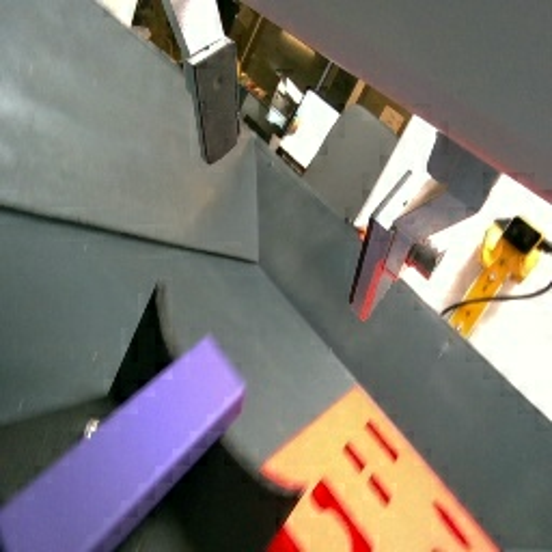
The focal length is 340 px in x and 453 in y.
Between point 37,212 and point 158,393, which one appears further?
point 37,212

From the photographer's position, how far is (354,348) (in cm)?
56.7

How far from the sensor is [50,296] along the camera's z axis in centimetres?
25.2

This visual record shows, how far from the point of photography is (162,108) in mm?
460

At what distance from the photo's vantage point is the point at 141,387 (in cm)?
20.3

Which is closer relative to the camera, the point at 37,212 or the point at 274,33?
the point at 37,212

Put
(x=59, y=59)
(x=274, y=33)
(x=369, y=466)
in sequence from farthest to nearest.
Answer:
(x=274, y=33) → (x=59, y=59) → (x=369, y=466)

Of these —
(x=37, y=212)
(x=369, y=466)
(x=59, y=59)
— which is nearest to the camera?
(x=369, y=466)

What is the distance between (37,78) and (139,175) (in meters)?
0.121

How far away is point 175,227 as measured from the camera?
1.502 ft

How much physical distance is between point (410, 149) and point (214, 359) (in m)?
0.661

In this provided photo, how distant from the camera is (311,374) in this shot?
1.523 feet

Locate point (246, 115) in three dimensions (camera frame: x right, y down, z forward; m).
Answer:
(-0.270, -1.420, 3.956)

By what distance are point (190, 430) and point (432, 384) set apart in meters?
0.470

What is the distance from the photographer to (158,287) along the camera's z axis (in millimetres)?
203

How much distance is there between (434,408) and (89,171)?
0.525 metres

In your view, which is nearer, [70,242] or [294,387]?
[70,242]

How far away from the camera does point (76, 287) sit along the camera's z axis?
278 millimetres

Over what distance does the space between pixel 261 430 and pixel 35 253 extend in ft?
0.733

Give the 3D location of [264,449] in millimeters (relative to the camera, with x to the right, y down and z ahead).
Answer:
(-5, 113, 291)

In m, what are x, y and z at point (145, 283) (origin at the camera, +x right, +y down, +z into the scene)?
(-0.130, 0.006, 0.352)

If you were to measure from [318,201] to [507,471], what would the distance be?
0.427 metres

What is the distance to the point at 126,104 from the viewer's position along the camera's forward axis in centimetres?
40.4
